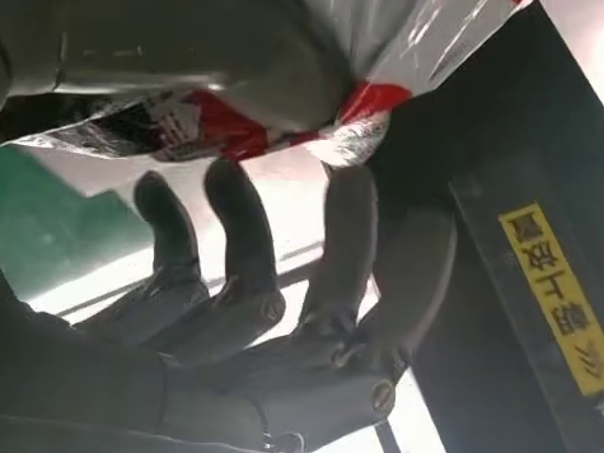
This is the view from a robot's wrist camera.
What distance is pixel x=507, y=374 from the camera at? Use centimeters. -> 23.0 centimeters
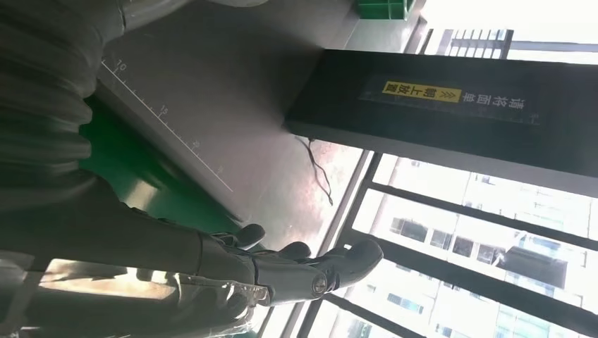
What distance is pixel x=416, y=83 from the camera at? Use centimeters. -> 37.2 centimeters
